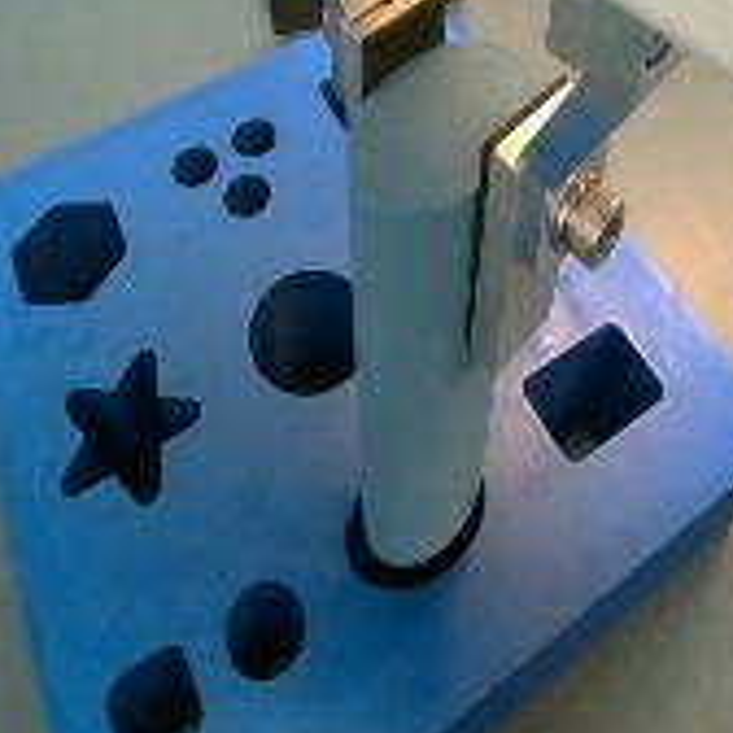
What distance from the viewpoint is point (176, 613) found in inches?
7.76

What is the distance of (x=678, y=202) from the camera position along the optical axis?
1.110 feet

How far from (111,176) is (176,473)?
0.113 metres

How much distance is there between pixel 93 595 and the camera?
20.0 cm

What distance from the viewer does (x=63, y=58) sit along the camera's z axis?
40.4 centimetres

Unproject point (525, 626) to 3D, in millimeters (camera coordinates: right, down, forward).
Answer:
(46, 56, 192)

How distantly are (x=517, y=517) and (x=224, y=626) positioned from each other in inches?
3.55

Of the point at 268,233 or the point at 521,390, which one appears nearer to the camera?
the point at 521,390

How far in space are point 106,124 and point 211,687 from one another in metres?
0.268

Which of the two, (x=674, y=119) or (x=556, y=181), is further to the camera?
(x=674, y=119)

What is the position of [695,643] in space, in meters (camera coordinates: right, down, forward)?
(0.118, 0.075, 0.236)

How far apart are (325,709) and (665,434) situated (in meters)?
0.127

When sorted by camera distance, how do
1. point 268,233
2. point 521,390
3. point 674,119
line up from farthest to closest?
point 674,119, point 268,233, point 521,390

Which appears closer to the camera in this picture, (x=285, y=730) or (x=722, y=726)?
(x=285, y=730)

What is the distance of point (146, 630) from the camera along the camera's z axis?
19.5 cm

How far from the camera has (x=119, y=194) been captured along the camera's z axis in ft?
0.910

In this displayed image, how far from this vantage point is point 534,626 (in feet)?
0.630

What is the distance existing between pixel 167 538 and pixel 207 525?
0.039 feet

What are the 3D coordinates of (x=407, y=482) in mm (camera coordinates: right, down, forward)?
(10, 21, 167)

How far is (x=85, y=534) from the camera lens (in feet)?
0.687

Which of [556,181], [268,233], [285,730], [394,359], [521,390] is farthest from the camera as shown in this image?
[268,233]

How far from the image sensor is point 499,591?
0.197m

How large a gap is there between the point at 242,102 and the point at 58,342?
0.112 metres
